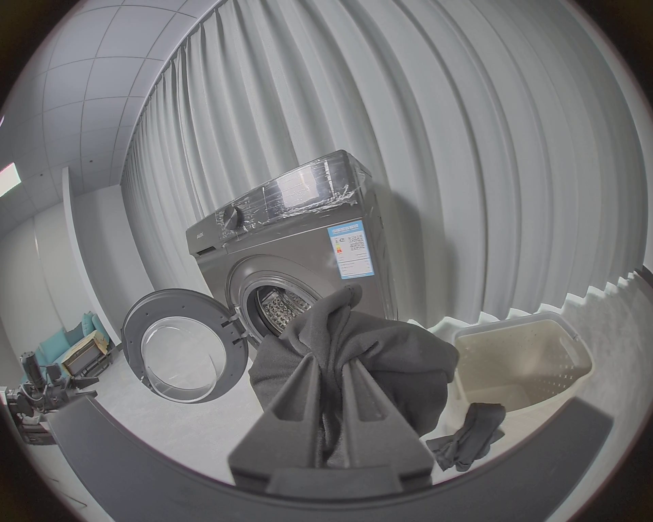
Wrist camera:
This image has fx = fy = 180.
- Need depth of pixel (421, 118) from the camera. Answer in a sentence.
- It's roughly 57.5 centimeters from the lens.
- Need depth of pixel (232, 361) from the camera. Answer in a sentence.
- It's roughly 54.0 centimeters from the lens.
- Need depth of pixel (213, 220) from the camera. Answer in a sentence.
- It's roughly 43.8 centimeters from the lens.
